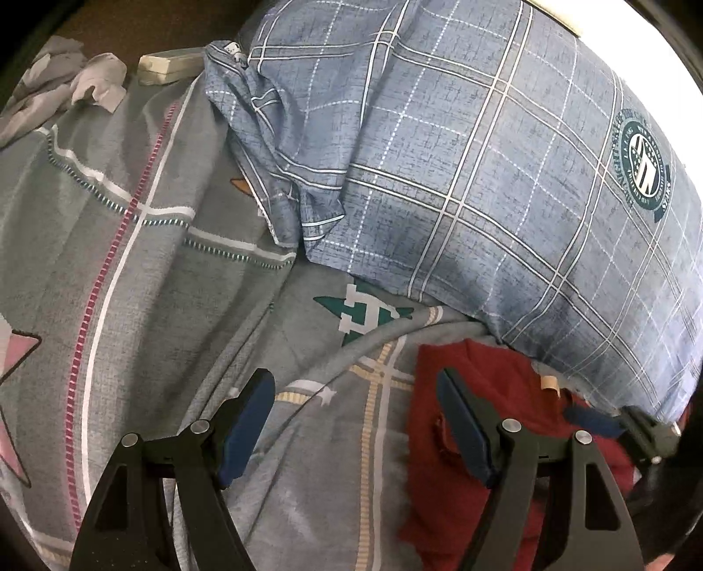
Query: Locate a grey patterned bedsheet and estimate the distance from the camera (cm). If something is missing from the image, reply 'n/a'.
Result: column 132, row 308, 10.7 centimetres
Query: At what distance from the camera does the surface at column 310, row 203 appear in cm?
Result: around 25.4 centimetres
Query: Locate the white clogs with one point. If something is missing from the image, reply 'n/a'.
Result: n/a
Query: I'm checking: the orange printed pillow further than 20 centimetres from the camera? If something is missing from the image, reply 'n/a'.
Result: n/a
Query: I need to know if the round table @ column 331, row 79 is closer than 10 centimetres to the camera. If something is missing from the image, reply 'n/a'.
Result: n/a
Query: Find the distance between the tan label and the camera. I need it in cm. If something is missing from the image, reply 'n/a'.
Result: around 25.7 centimetres
